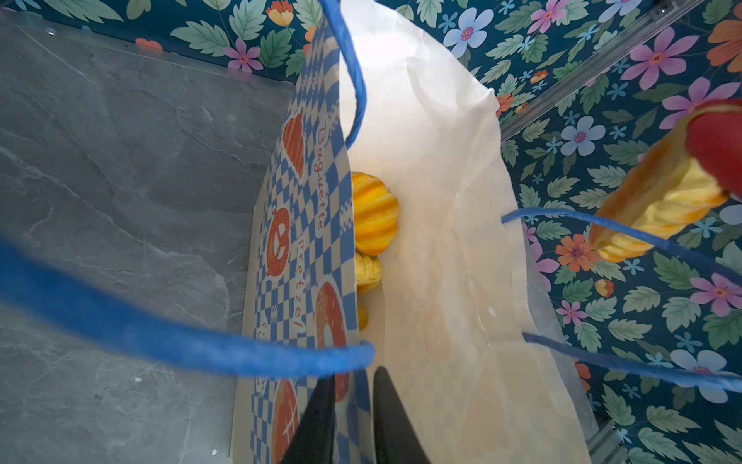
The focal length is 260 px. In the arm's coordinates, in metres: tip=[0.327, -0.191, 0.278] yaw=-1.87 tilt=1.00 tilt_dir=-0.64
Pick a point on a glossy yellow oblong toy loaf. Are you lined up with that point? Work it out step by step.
Glossy yellow oblong toy loaf: at (375, 203)
Going straight down, the gripper lands at: (252, 374)
Error right in the image ≈ 0.083 m
Error up in the image ≈ 0.158 m
Image right, in the arm's axes = (cos(yaw), sin(yaw)) = (cos(-1.87), sin(-1.87)) = (-0.295, -0.956)
Image up, in the arm's axes = (-sin(yaw), cos(yaw)) = (0.956, -0.295)
Move = error right × image right + error up × image up = 0.083 × (-0.295, -0.956) + 0.158 × (0.956, -0.295) = (0.127, -0.126) m
New position = tip + move = (0.327, -0.191) + (0.127, -0.126) = (0.454, -0.317) m
Length of the move = √(0.127² + (-0.126)²) = 0.179 m
Lined up (within 0.02 m)? 0.179 ≥ 0.02, so no
